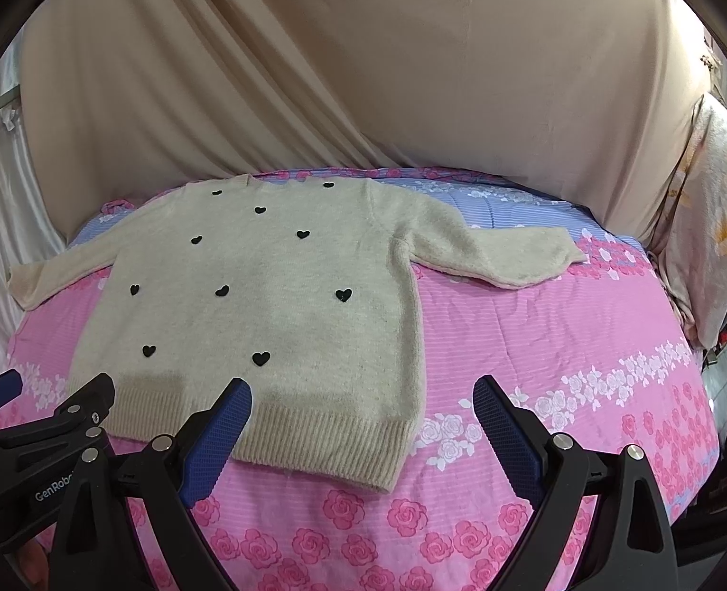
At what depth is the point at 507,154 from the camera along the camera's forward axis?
0.472 m

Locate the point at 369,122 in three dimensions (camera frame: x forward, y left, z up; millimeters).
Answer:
(469, -11, 314)

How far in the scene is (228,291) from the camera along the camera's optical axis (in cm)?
33.0

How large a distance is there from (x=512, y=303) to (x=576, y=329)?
4.43 inches

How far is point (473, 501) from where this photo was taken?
212 mm

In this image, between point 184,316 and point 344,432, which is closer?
point 344,432

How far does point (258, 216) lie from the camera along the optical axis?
0.424 m

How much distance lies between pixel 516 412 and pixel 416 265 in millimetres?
338

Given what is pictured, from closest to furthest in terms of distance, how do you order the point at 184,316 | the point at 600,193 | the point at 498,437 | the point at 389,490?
1. the point at 498,437
2. the point at 389,490
3. the point at 184,316
4. the point at 600,193

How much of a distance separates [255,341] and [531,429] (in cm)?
27.3

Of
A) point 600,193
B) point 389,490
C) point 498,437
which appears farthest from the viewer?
point 600,193

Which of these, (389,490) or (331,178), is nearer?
(389,490)

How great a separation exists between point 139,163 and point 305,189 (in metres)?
0.410

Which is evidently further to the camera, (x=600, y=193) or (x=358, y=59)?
(x=600, y=193)

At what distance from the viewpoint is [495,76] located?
0.338m

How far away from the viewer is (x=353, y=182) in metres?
0.495

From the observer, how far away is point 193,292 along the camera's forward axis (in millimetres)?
325

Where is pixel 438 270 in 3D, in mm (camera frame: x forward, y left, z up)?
(404, -105, 35)

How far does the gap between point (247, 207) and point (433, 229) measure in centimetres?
29.5

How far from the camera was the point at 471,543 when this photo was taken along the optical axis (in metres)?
0.183

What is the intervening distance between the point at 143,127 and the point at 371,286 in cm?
56.0

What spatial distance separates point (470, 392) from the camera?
0.288 m

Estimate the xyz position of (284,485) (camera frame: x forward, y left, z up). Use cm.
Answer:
(21.9, 7.1, -17.1)
